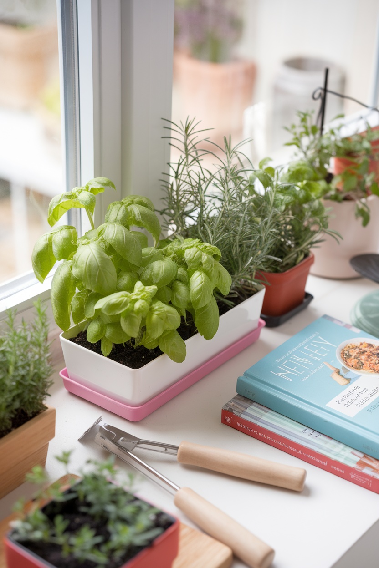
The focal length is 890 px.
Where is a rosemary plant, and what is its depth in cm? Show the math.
Pixel: (219, 205)
Opposite edges: (171, 122), (255, 291)
Size in the image = √((255 - 171)² + (291 - 122)²) = 189 px
Physical size ≈ 23.7 cm
Distance = focal length × physical size / size in the image = 890 × 23.7 / 189 = 111.6 cm
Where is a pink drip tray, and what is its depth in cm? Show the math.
Pixel: (165, 394)
Opposite edges: (78, 396), (258, 336)
Size in the image = √((258 - 78)² + (396 - 336)²) = 190 px
Physical size ≈ 22.5 cm
Distance = focal length × physical size / size in the image = 890 × 22.5 / 190 = 105.4 cm
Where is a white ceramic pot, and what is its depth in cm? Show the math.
Pixel: (160, 366)
Opposite edges: (77, 382), (257, 325)
Size in the image = √((257 - 77)² + (382 - 325)²) = 189 px
Physical size ≈ 21.8 cm
Distance = focal length × physical size / size in the image = 890 × 21.8 / 189 = 102.7 cm
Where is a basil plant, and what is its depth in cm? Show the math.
Pixel: (129, 275)
Opposite edges: (45, 234), (217, 322)
Size in the image = √((217 - 45)² + (322 - 234)²) = 193 px
Physical size ≈ 21.4 cm
Distance = focal length × physical size / size in the image = 890 × 21.4 / 193 = 98.7 cm
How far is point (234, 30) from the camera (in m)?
1.635
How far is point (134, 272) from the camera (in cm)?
99.9
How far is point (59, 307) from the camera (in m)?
0.991
